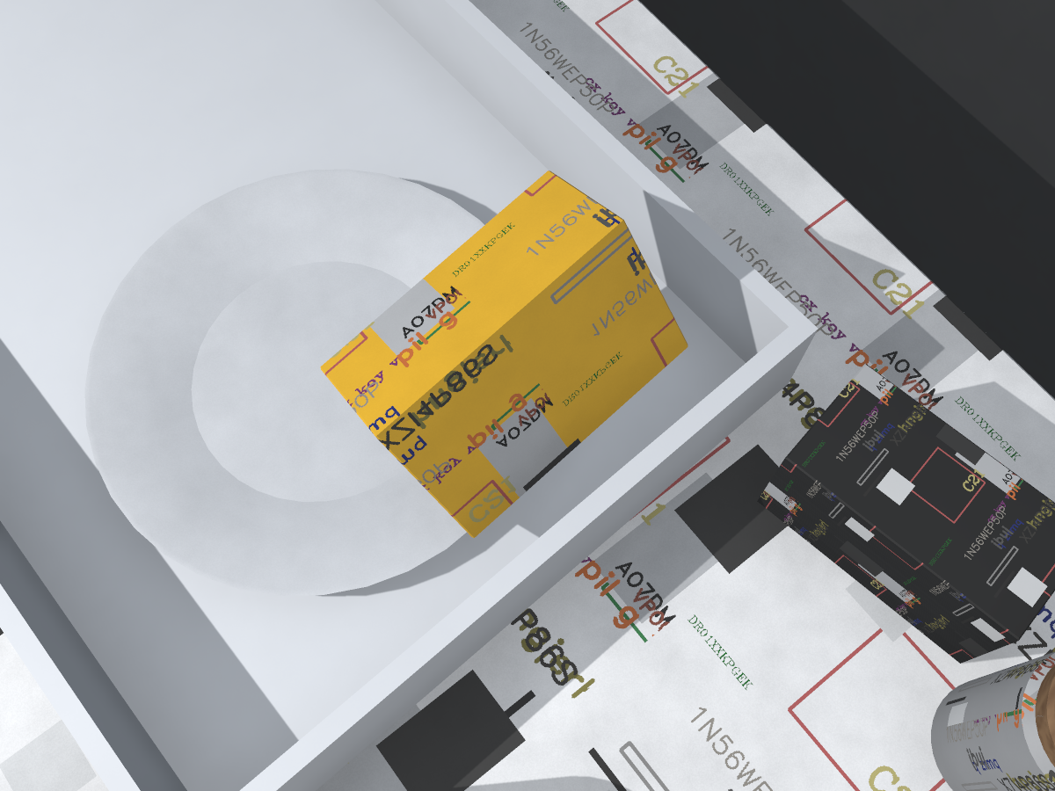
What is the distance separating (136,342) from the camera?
24.69 inches

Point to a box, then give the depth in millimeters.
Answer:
[510, 351], 506 millimeters

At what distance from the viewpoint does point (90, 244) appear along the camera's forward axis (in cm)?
66.7

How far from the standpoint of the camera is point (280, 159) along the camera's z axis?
2.256ft

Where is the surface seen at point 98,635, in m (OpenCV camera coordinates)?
(-0.229, 0.128, 0.579)

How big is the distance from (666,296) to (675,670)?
0.713ft

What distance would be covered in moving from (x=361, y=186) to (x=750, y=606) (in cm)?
33.4

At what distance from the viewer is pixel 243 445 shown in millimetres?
613

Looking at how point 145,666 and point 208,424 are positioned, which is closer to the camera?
point 145,666

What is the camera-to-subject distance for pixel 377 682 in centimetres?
49.8

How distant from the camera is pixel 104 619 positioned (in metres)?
0.583

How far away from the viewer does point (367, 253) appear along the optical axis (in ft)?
2.148

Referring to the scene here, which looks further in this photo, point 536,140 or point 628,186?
point 536,140

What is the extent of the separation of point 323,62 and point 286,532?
0.319m

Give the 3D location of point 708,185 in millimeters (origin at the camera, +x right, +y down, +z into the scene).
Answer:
(113, -132, 679)

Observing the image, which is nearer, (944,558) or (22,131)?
(944,558)

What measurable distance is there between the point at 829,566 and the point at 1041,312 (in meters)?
0.679

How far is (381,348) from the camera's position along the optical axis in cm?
52.2
